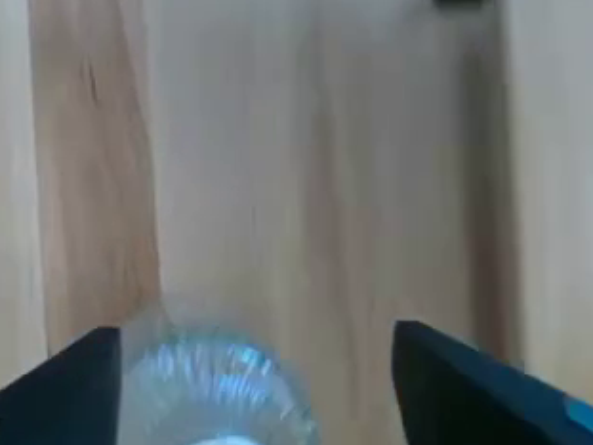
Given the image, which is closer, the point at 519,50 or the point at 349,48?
the point at 519,50

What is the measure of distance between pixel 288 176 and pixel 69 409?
0.180 metres

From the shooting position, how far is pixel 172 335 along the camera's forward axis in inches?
9.14

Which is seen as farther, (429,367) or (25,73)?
(25,73)

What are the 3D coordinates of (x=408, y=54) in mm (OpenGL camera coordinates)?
(43, 67, -259)

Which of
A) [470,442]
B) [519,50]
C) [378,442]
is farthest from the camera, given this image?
[378,442]

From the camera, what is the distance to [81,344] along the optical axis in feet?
0.300

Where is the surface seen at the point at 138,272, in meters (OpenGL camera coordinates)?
(-0.060, -0.019, -0.230)

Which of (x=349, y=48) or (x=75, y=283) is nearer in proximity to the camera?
(x=75, y=283)

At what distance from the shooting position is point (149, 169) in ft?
0.763

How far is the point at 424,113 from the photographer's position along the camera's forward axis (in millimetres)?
260

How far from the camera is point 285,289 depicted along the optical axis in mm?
244

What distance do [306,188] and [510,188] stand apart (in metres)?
0.072

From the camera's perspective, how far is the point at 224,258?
23.8 cm

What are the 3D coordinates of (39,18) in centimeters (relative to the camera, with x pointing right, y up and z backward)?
(-9.7, 7.7, -22.4)

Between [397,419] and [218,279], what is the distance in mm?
91

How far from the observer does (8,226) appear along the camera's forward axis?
0.219 m

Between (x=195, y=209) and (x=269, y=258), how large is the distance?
1.37 inches

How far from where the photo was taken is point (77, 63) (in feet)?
0.745

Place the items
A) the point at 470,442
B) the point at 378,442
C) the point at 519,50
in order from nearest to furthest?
the point at 470,442, the point at 519,50, the point at 378,442

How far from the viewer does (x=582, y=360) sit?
8.76 inches

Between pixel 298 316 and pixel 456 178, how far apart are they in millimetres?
85

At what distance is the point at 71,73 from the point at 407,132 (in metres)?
0.133
